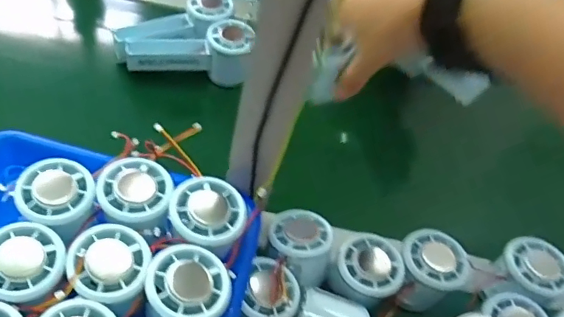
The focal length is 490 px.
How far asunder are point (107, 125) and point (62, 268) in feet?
2.283

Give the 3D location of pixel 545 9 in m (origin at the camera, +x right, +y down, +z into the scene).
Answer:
(0.141, -0.079, 0.306)

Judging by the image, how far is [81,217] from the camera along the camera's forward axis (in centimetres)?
33.7

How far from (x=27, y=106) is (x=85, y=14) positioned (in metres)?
0.532

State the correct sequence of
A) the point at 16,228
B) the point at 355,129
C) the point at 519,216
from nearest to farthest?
1. the point at 16,228
2. the point at 355,129
3. the point at 519,216

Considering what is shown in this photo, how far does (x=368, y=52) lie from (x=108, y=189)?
0.733 feet

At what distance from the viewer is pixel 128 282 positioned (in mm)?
309

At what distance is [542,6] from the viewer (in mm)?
307

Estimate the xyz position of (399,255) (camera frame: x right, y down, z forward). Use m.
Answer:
(0.099, 0.086, 0.437)

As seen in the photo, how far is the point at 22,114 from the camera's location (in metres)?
1.348

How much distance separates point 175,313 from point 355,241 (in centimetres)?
19.6

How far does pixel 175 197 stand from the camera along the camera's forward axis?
355mm

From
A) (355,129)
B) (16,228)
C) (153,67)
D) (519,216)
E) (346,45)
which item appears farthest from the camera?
(519,216)

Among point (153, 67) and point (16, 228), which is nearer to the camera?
point (16, 228)

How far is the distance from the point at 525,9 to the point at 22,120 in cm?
137.3

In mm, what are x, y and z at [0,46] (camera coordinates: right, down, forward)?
(-770, -307, 1266)

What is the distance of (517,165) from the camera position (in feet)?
2.587

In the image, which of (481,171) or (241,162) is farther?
(481,171)

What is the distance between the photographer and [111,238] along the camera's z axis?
0.324 metres

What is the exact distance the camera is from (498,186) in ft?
2.700

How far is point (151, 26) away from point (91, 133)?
17.18 inches

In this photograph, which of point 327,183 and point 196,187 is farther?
point 327,183

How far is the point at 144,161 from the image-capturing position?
36.9 centimetres
